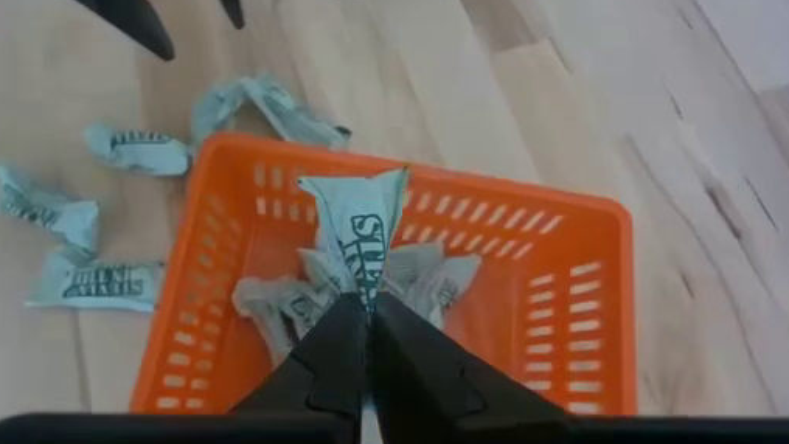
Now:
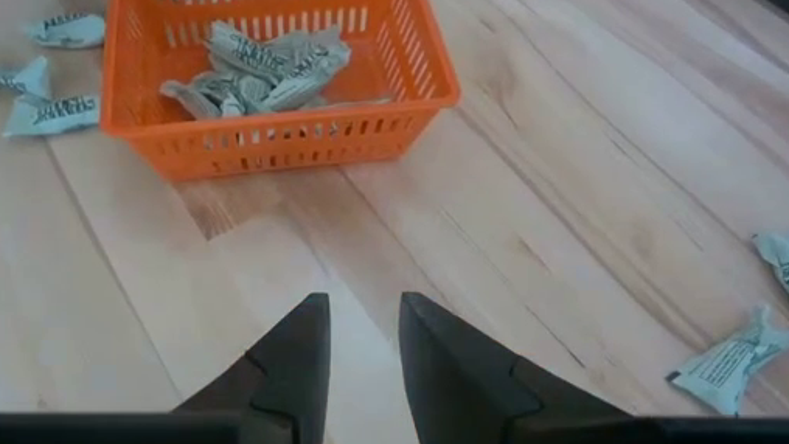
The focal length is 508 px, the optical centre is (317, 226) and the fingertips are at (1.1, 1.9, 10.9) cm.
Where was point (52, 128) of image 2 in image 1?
[85, 303]
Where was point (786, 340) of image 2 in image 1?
out of view
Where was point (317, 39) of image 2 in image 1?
[451, 266]
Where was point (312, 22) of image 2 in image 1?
[452, 239]
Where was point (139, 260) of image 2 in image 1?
out of view
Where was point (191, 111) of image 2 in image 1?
[265, 337]
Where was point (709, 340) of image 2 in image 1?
out of view
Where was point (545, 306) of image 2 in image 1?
out of view
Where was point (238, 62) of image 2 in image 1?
[340, 271]
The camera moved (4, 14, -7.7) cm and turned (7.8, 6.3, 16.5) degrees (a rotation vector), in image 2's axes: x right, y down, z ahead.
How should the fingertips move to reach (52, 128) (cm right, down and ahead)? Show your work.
Same point in image 1: (85, 303)
Lens distortion: small
With the camera's turn undone = (85, 303) rotated by (-7.8, -6.3, -16.5) degrees = (49, 460)
Disparity in y = 460 - 128 = 332 px
Pixels from centre = 460 - 226 = 234 px
Depth = (focal length * move down - pixels from centre * move ahead) / disparity = (508 * 14 - 234 * (-7.7)) / 332 = (7112 - (-1801.8)) / 332 = 8913.8 / 332 = 26.8 cm
Right of the camera ≈ -14.1 cm
Down from the camera ≈ -5.3 cm
From the fingertips = (right, down, depth) - fingertips = (-14.1, -5.3, 26.8) - (1.1, 1.9, 10.9) = (-15.2, -7.2, 15.9) cm
Is that point where the fingertips would close? no
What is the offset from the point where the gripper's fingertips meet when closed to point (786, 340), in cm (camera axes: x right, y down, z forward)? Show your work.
Same point in image 1: out of view, so can't triangulate
Depth ≈ 22.3 cm
Right of the camera ≈ 20.9 cm
Down from the camera ≈ 5.1 cm
From the fingertips = (right, down, depth) - fingertips = (20.9, 5.1, 22.3) - (1.1, 1.9, 10.9) = (19.8, 3.2, 11.4) cm
Is that point where the fingertips would close? no
